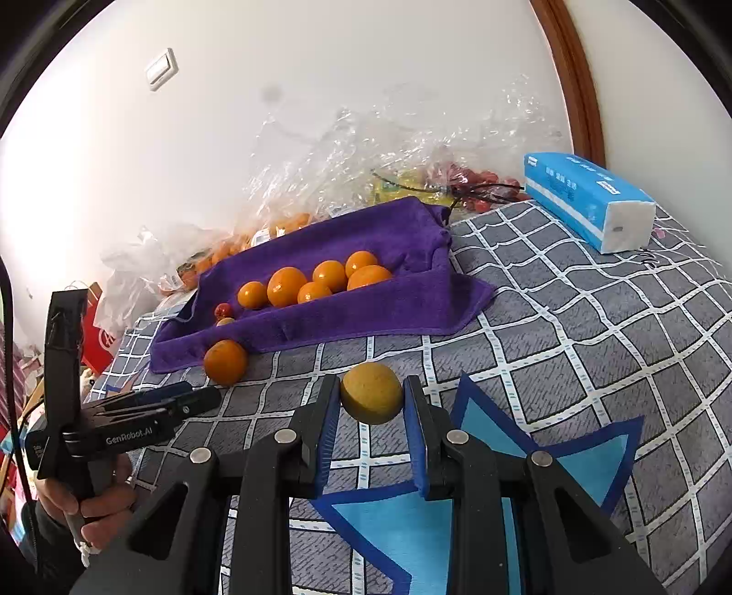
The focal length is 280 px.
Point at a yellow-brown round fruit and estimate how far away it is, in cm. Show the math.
Location: (372, 392)
Edges: (364, 362), (379, 424)
Size in pixels = sqrt((379 - 364)^2 + (424 - 362)^2) = 64 px
Physical size ≈ 2.6 cm
Distance from the camera = focal length * physical size / size in pixels = 280 * 2.6 / 64 = 11.4 cm
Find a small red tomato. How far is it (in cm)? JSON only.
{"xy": [223, 310], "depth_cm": 30.0}
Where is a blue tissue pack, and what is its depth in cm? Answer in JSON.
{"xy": [590, 197], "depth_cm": 18.1}
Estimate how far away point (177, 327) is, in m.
0.295
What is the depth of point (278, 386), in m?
0.203
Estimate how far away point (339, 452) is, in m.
0.145
